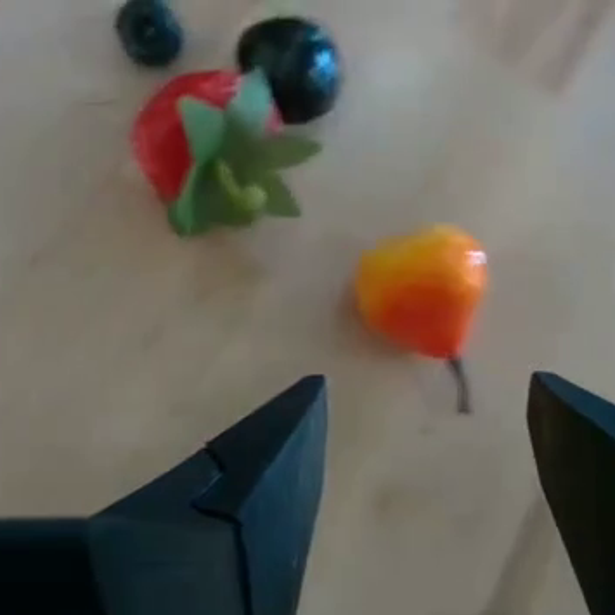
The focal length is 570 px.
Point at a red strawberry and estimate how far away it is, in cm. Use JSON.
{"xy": [160, 144], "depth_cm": 11.4}
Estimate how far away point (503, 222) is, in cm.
15.7
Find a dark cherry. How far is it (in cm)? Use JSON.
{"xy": [288, 45], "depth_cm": 12.8}
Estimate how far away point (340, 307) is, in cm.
14.0
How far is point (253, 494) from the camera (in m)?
0.065
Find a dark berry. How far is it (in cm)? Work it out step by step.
Pixel: (149, 28)
Endpoints: (118, 32), (181, 32)
Size in pixels = 181 − 118 = 63 px
Real size ≈ 1.4 cm
Distance from the camera = focal length × real size / size in pixels = 570 × 1.4 / 63 = 12.7 cm
